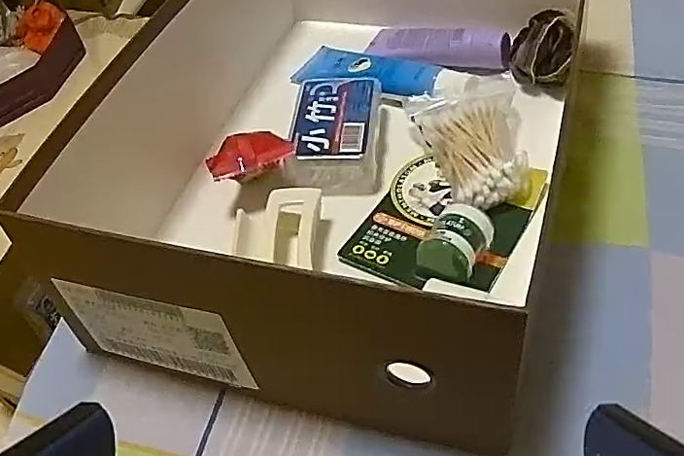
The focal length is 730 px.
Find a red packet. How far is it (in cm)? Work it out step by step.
Pixel: (248, 157)
Edge pixels: (209, 173), (282, 137)
Span in the image = √((282 - 209)² + (173 - 137)²) = 81 px
Real span ≈ 5.0 cm
Depth = focal length · real span / span in the image = 730 · 5.0 / 81 = 45.1 cm
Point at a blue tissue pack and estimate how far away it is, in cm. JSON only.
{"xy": [335, 116], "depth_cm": 45.8}
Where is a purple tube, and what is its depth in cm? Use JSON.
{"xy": [440, 43], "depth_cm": 51.5}
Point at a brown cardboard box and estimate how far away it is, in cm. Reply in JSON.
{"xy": [270, 330], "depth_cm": 30.1}
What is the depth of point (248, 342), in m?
0.315
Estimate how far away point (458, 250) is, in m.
0.377
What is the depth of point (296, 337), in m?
0.298
